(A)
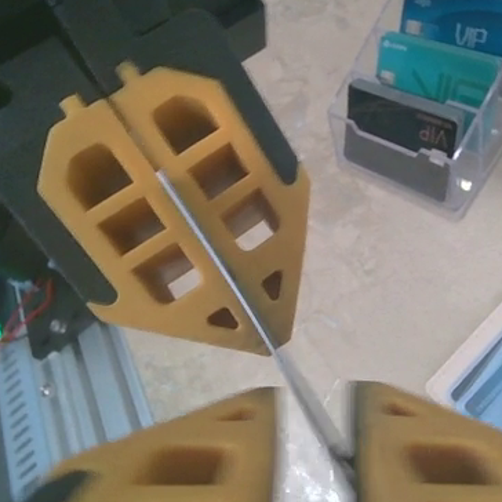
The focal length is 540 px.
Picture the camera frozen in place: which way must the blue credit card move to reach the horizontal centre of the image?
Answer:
left
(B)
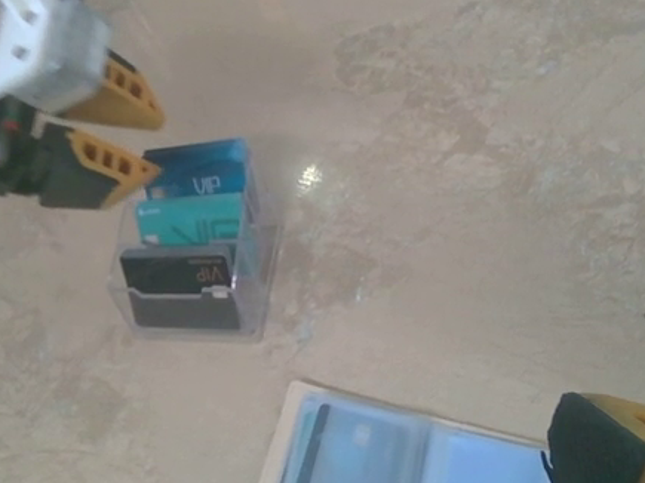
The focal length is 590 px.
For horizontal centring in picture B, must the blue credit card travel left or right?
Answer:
right
